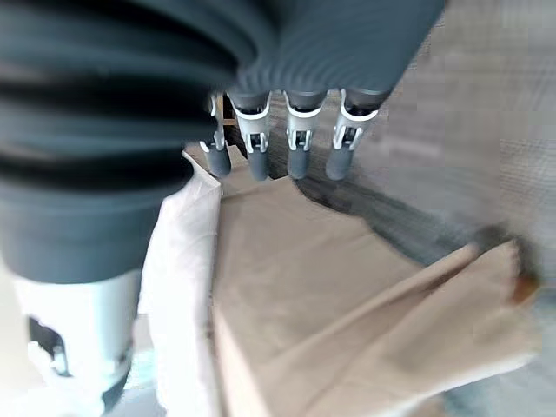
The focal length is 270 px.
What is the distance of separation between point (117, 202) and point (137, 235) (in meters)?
0.033

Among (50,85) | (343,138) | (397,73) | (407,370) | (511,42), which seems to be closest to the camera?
(50,85)

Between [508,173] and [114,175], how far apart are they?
711 millimetres

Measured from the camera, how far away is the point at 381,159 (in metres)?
0.787

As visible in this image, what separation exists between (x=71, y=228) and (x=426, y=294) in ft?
1.623

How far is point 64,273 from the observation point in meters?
0.098

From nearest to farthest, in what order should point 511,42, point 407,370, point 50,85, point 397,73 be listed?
point 50,85 < point 397,73 < point 407,370 < point 511,42

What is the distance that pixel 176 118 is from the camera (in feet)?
0.199

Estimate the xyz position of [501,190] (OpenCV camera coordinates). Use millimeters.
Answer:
(482, -63, 559)

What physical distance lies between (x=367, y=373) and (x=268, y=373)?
0.431 ft

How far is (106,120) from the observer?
5.1 centimetres

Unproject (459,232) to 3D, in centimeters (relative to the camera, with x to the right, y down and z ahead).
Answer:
(45.4, 2.5, 64.3)

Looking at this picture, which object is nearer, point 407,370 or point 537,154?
point 407,370

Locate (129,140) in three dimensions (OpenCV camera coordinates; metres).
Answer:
(-0.028, -0.017, 0.056)

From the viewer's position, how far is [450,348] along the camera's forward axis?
0.363 metres

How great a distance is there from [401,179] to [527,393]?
0.556m

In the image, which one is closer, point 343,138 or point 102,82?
point 102,82

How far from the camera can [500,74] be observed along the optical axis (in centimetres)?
51.2

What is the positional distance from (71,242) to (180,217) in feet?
1.583

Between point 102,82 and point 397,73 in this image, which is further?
point 397,73

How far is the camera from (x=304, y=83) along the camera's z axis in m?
0.077

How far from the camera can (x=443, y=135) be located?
62.9 centimetres

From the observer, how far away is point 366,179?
849mm
